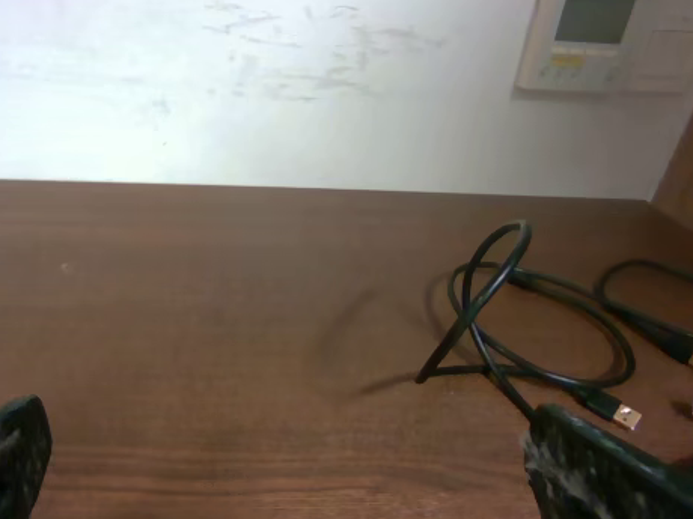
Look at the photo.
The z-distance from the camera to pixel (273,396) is 321 millimetres.
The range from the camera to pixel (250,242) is 493 millimetres.
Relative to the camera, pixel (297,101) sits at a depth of 568 millimetres.
